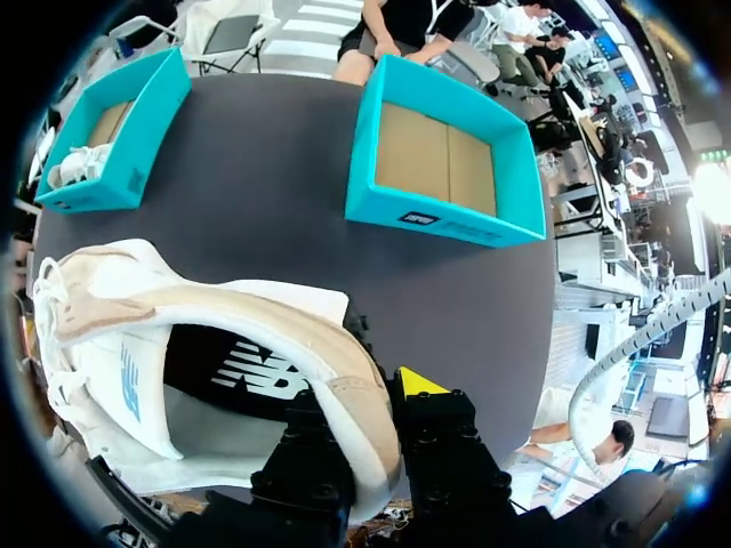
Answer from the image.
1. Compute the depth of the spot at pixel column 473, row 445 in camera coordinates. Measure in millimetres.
About 64 mm.
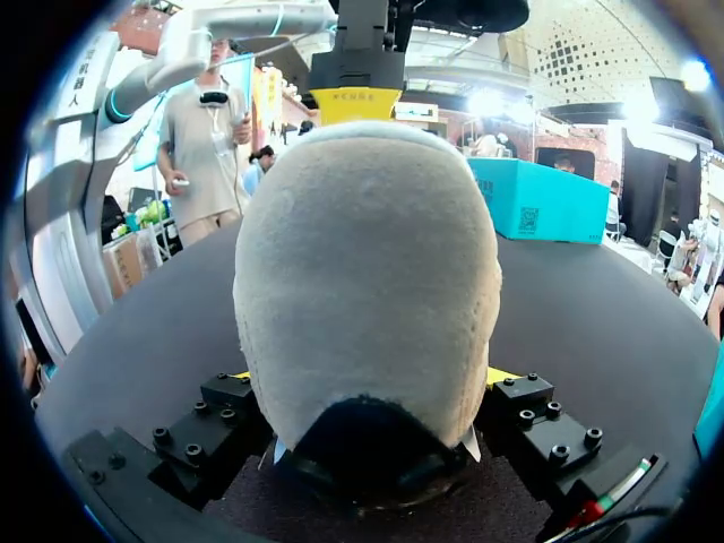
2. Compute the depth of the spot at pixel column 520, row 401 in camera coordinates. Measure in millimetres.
About 62 mm.
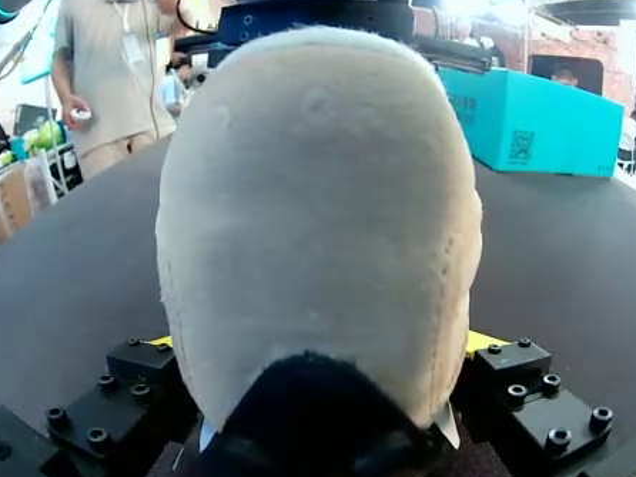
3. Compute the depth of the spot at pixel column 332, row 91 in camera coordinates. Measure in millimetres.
About 47 mm.
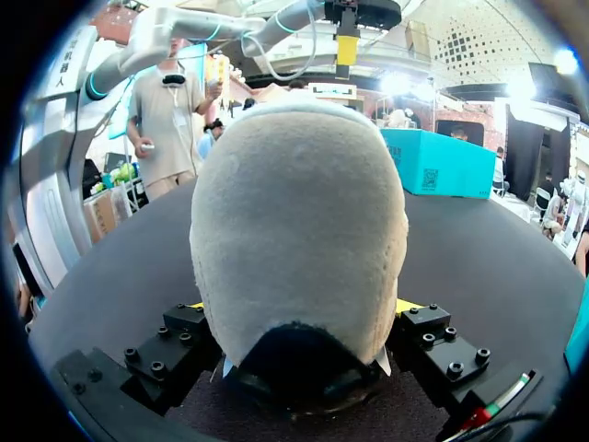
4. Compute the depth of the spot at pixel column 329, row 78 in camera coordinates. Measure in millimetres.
About 4118 mm.
